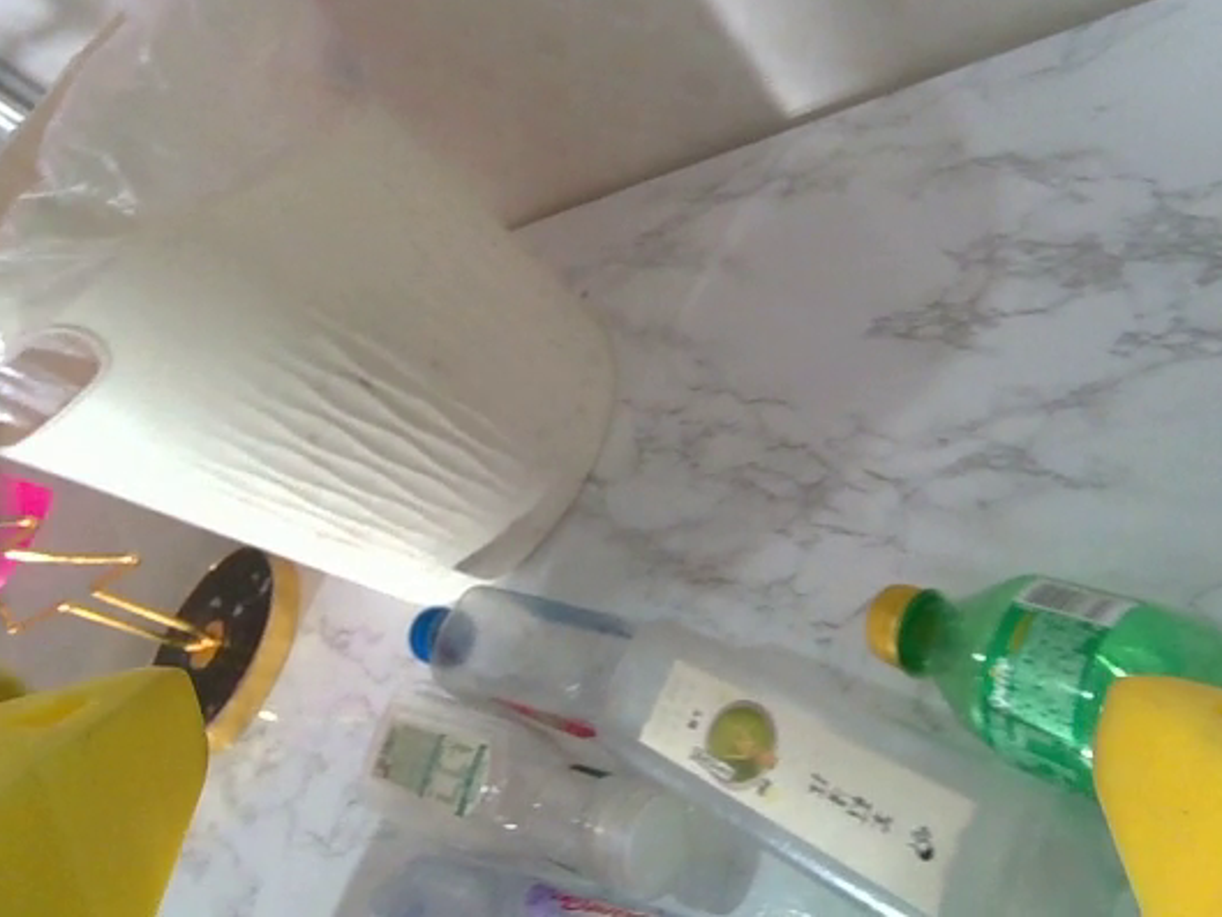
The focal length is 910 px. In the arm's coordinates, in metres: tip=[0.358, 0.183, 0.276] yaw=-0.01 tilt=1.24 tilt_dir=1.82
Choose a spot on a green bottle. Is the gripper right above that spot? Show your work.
Green bottle: at (1049, 675)
Spot straight below the gripper: below the image
Error right in the image ≈ -0.005 m
Error up in the image ≈ 0.073 m
Image right, in the arm's axes = (cos(yaw), sin(yaw)) = (cos(-0.01), sin(-0.01)) = (1.000, -0.010)
Image up, in the arm's axes = (-sin(yaw), cos(yaw)) = (0.010, 1.000)
Move = error right × image right + error up × image up = -0.005 × (1.000, -0.010) + 0.073 × (0.010, 1.000) = (-0.004, 0.073) m
Goal = tip + move = (0.358, 0.183) + (-0.004, 0.073) = (0.354, 0.256) m
Distance to move = √((-0.004)² + 0.073²) = 0.073 m
Lined up (within 0.02 m)? 0.073 ≥ 0.02, so no
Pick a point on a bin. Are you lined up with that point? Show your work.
Bin: at (322, 389)
Spot straight below the gripper: below the image
Error right in the image ≈ -0.247 m
Error up in the image ≈ 0.225 m
Image right, in the arm's axes = (cos(yaw), sin(yaw)) = (cos(-0.01), sin(-0.01)) = (1.000, -0.010)
Image up, in the arm's axes = (-sin(yaw), cos(yaw)) = (0.010, 1.000)
Move = error right × image right + error up × image up = -0.247 × (1.000, -0.010) + 0.225 × (0.010, 1.000) = (-0.245, 0.227) m
Goal = tip + move = (0.358, 0.183) + (-0.245, 0.227) = (0.113, 0.410) m
Distance to move = √((-0.245)² + 0.227²) = 0.334 m
Lined up (within 0.02 m)? 0.334 ≥ 0.02, so no
